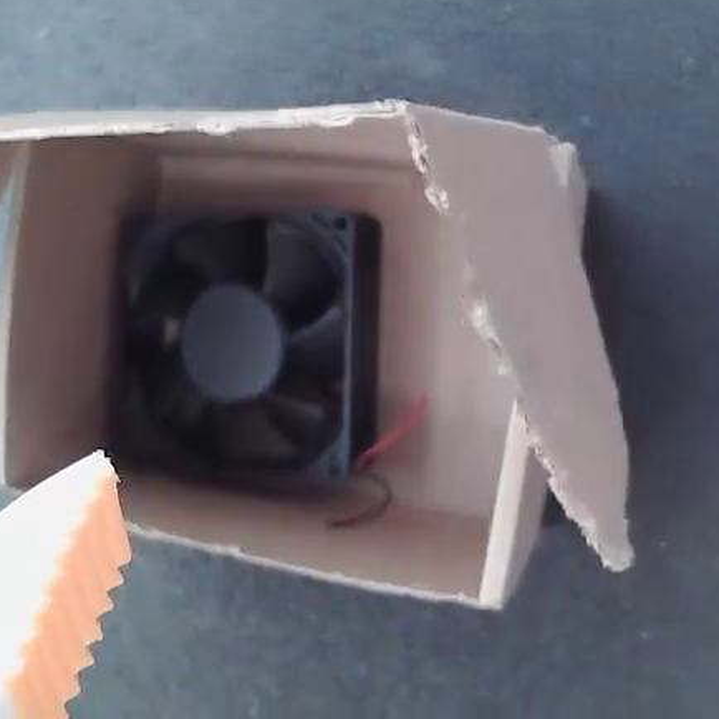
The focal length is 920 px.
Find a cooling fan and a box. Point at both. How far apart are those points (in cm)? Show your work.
Cooling fan: at (250, 308), depth: about 31.2 cm
Box: at (474, 511), depth: about 32.7 cm
Offset in the image plane: about 10.7 cm
Depth offset = 32.7 - 31.2 = 1.5 cm
Total distance = sqrt(offset in the image plane^2 + depth offset^2) = sqrt(10.7^2 + 1.5^2) = 10.8 cm
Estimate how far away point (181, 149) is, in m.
0.344
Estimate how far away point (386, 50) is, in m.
0.331
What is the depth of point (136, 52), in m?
0.358
